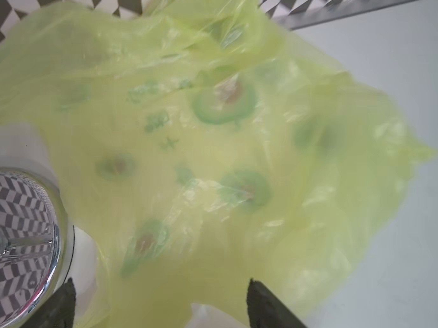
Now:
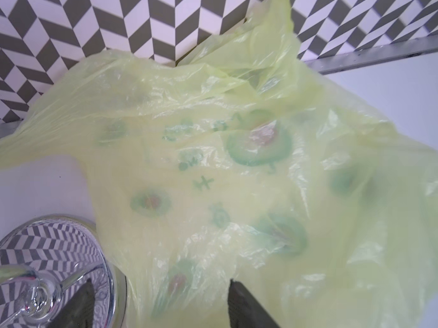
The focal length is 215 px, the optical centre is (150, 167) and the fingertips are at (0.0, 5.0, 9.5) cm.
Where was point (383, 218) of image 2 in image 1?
[336, 163]
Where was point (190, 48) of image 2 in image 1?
[153, 0]
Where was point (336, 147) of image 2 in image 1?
[297, 98]
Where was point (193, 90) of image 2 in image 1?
[154, 45]
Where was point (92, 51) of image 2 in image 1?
[44, 2]
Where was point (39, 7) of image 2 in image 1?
out of view
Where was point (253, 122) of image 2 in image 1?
[217, 78]
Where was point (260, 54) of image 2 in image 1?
[219, 2]
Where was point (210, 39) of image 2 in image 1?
out of view
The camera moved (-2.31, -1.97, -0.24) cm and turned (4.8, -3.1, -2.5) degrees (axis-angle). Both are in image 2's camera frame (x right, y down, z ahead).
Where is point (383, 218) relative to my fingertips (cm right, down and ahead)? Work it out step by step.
Same point in image 1: (336, 163)
Lens distortion: small, but non-square pixels can throw off triangulation
Estimated depth ≈ 18.7 cm
Right of the camera ≈ 20.3 cm
Down from the camera ≈ 4.1 cm
Offset = (right, down, depth) - fingertips = (20.3, 4.1, 18.7) - (0.0, 5.0, 9.5) = (20.3, -0.9, 9.2) cm
Between the fingers? no
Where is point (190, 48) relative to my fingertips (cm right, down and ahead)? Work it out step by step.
Same point in image 1: (153, 0)
Lens distortion: small, but non-square pixels can throw off triangulation
Estimated depth ≈ 25.8 cm
Right of the camera ≈ 4.8 cm
Down from the camera ≈ -13.5 cm
Offset = (right, down, depth) - fingertips = (4.8, -13.5, 25.8) - (0.0, 5.0, 9.5) = (4.8, -18.5, 16.3) cm
Between the fingers? no
